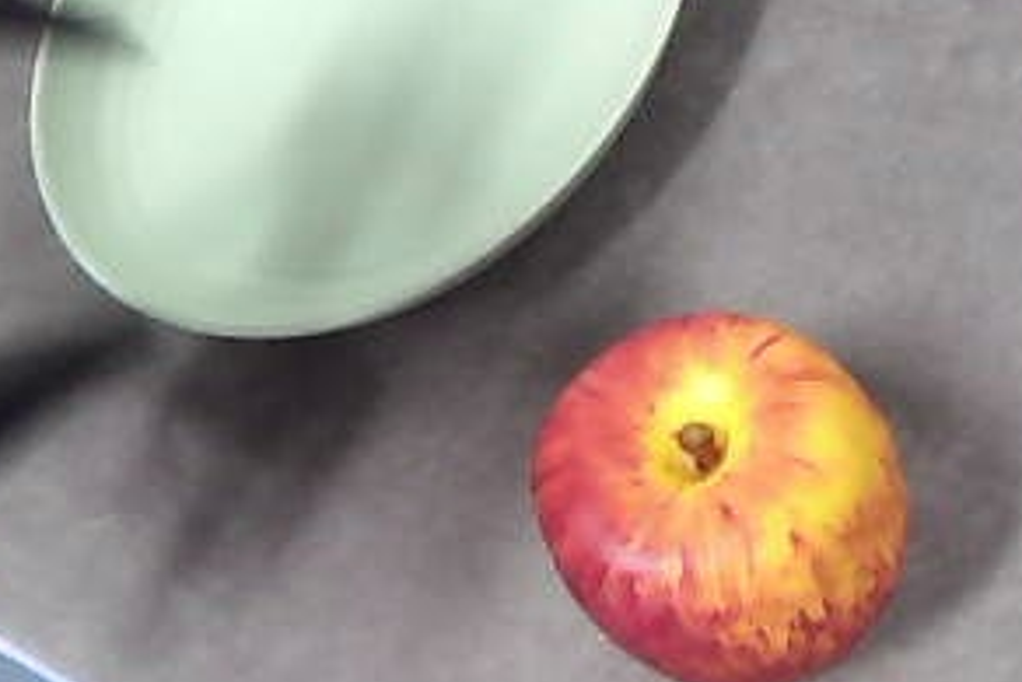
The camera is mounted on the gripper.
Verify: width of the apple at pixel column 722, row 505 > 97 mm?
no
The apple at pixel column 722, row 505 and the plate at pixel column 365, row 26: which is further from the camera?
the plate
Not the pixel distance, the real one: how far is the apple at pixel column 722, row 505 from the plate at pixel column 365, row 26?
227 mm
